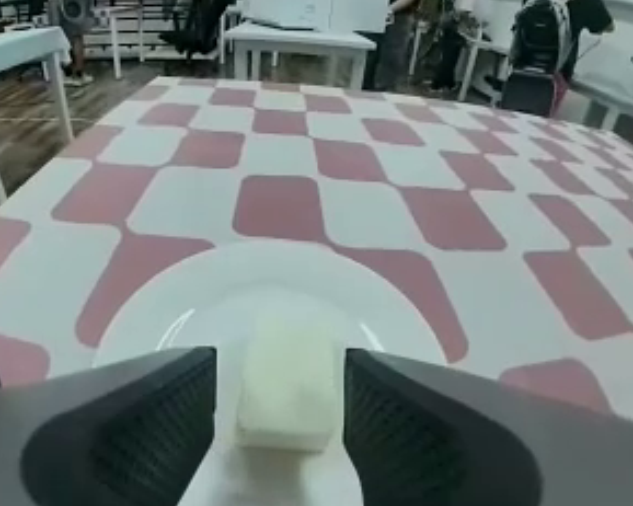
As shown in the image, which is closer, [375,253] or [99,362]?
[99,362]

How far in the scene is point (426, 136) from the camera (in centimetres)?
39.2

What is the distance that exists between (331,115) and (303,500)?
1.340 ft

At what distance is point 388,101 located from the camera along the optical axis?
19.41 inches

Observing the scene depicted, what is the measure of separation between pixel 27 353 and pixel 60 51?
6.618ft

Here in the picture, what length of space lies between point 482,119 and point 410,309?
462 millimetres

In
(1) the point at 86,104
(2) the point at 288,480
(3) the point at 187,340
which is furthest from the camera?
(1) the point at 86,104

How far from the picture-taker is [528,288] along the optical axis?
0.209m

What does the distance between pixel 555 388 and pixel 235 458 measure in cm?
15.7

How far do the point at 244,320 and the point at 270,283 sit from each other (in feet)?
0.088

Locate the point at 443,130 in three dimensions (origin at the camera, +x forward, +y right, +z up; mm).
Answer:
(422, 178, 163)

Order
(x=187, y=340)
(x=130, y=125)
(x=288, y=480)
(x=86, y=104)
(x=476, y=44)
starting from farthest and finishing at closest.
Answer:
(x=476, y=44) > (x=86, y=104) > (x=130, y=125) > (x=187, y=340) > (x=288, y=480)

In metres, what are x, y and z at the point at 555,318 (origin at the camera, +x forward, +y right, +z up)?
(0.190, 0.150, -0.045)

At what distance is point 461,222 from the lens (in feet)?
0.847

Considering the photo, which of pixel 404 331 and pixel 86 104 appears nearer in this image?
pixel 404 331

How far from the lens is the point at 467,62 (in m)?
3.530

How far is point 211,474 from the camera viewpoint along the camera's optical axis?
108mm

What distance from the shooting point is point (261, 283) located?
17.8 centimetres

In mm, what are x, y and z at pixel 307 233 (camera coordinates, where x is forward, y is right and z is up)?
(224, -6, 13)

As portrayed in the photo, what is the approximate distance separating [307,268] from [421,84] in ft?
14.671

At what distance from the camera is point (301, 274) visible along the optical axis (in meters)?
0.186

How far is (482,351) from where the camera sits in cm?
17.0
